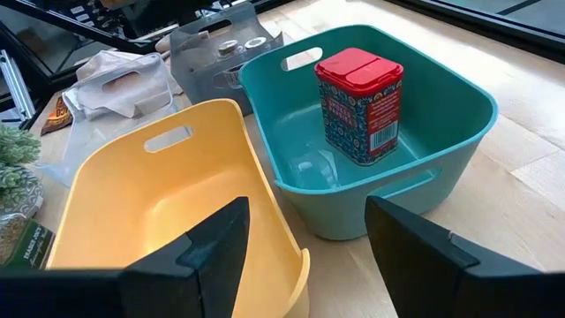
1. Q: in the gripper frame, how should the end effector translate to align with the lid at (357, 70)? Use a full sentence.
Lining up the fingers on the lid at (357, 70) means moving them 5.1cm right and 4.3cm up.
2. hmm, the yellow tray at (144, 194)... left of my hand or right? Use a full sentence.
Compared with the jaws, the yellow tray is off to the left.
